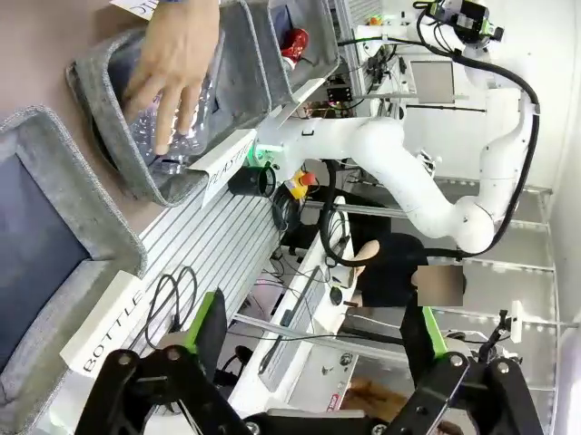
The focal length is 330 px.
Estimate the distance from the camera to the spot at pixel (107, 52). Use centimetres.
29.2 centimetres
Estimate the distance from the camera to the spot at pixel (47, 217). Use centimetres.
36.2 centimetres
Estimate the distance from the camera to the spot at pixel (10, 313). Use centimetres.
30.7 centimetres
